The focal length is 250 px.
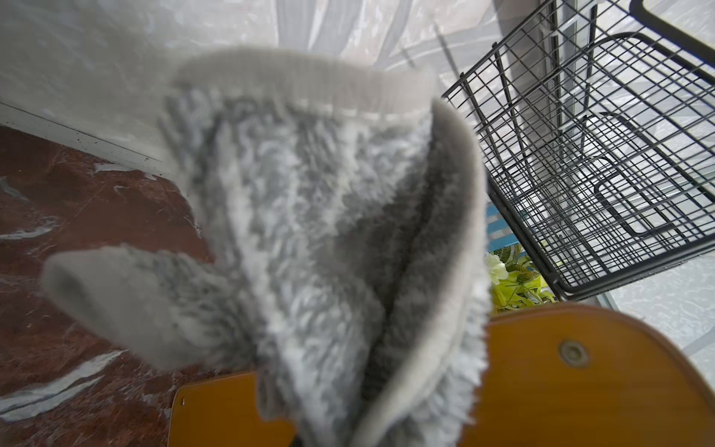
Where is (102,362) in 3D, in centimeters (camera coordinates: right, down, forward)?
(-20.0, 10.4, 19.7)

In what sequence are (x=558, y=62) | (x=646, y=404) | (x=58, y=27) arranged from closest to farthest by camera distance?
(x=646, y=404) < (x=58, y=27) < (x=558, y=62)

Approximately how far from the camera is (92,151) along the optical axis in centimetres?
24.3

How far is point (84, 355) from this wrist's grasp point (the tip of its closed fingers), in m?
0.234

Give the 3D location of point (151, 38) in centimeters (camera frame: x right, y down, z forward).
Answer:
(-16.4, -13.9, 20.1)

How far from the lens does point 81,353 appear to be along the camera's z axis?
0.625ft

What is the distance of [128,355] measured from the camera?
0.209 metres

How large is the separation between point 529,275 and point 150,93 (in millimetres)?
662

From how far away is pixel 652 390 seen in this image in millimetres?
65

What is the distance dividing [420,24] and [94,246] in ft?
1.133

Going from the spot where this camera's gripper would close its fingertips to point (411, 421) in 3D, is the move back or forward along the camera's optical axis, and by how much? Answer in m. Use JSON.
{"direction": "back", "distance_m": 0.039}

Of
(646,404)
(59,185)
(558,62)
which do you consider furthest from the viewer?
(558,62)

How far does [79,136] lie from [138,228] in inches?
3.85

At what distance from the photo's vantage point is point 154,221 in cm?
26.1

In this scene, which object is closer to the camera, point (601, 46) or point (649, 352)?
point (649, 352)

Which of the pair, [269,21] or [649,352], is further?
[269,21]

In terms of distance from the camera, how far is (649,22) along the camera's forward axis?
14.6 centimetres

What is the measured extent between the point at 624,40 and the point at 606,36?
0.59 inches

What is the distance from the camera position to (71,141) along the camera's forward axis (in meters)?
0.235

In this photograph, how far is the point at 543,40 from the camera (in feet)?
0.719

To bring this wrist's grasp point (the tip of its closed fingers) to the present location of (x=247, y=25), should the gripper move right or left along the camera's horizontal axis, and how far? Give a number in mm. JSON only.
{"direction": "left", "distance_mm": 90}

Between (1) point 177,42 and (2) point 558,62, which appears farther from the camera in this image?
(2) point 558,62

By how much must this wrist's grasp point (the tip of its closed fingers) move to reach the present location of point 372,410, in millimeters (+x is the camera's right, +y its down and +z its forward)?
(4, -11, -39)

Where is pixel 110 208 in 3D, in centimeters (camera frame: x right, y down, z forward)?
(-23.3, -1.3, 23.7)

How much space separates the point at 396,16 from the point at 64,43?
0.868 feet

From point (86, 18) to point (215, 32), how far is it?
8.5 centimetres

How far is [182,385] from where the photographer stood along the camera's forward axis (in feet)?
0.731
